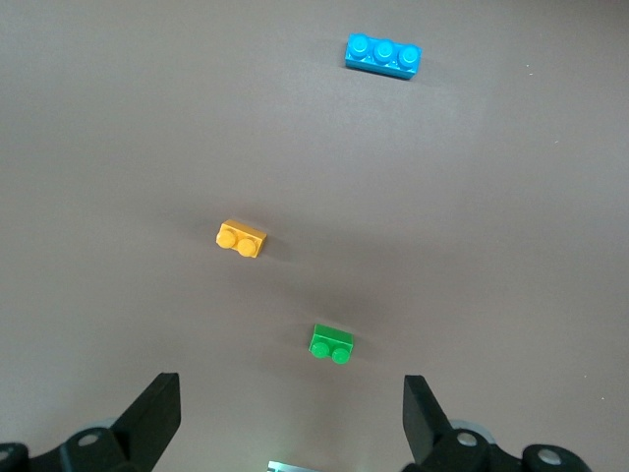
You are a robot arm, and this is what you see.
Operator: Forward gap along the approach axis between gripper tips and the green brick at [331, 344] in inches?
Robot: Approx. 15.9 inches
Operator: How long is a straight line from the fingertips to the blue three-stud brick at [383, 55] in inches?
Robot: Approx. 17.2 inches
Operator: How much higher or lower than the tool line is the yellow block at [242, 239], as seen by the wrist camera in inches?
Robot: 1.2 inches up
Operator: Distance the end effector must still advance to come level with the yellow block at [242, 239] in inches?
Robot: Approx. 14.9 inches
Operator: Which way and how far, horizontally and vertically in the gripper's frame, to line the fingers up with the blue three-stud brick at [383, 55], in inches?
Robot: 3.6 inches to the right / 10.4 inches up
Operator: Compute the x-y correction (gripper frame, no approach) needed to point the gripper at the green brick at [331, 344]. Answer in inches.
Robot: 1.2 inches to the right / 5.2 inches down
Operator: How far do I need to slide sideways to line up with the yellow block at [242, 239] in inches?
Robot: 3.8 inches to the left
